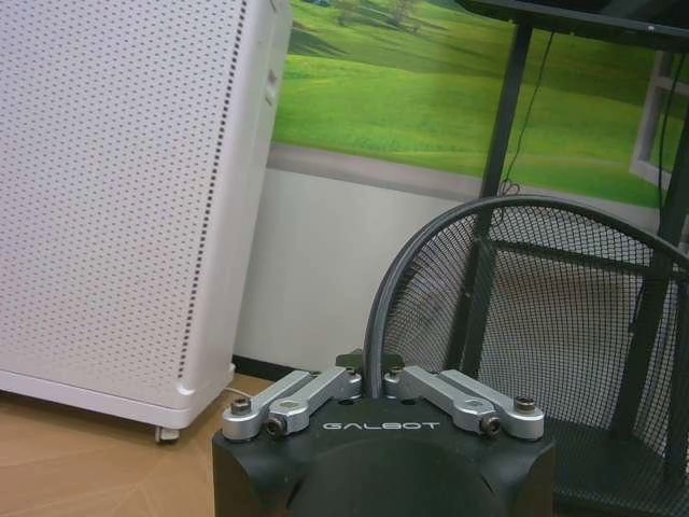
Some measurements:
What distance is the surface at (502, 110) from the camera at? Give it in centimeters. 115.3 cm
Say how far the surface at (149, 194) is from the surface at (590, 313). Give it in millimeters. 1270 mm
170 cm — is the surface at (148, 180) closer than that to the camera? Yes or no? Yes
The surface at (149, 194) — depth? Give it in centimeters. 85.1 cm
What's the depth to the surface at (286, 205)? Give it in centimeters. 136.0 cm
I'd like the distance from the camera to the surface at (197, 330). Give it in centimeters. 88.0 cm
